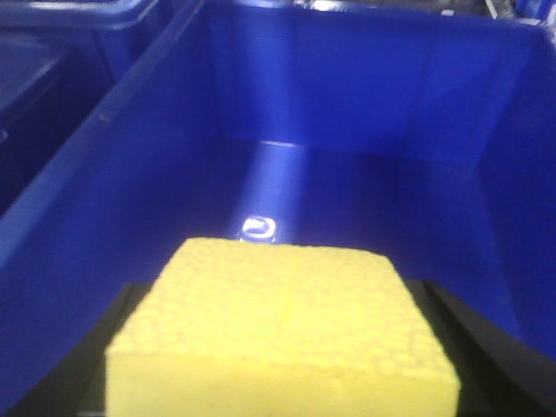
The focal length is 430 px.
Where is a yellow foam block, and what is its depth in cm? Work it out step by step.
Location: (246, 329)
Edge pixels: (124, 327), (428, 327)
Size in the image = 428 − 124 = 304 px
Actual size ≈ 5.8 cm
Depth = focal length × actual size / size in the image = 430 × 5.8 / 304 = 8.2 cm
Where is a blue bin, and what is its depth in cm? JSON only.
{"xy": [391, 132], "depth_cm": 50.4}
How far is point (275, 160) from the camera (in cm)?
51.6
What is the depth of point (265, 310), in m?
0.084
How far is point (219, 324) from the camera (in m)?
0.079
